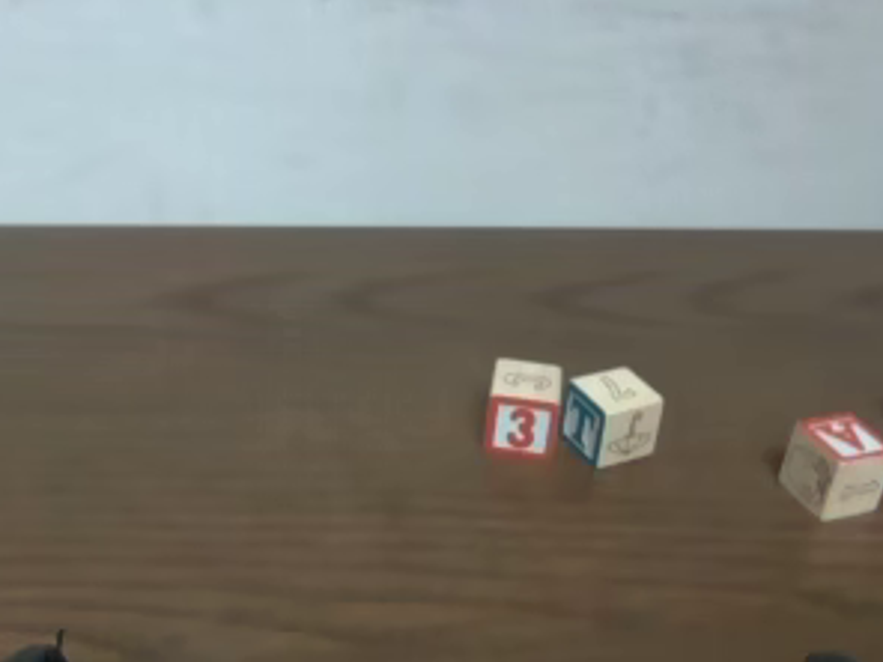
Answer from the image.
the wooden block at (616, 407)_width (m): 0.04
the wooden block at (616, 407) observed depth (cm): 40
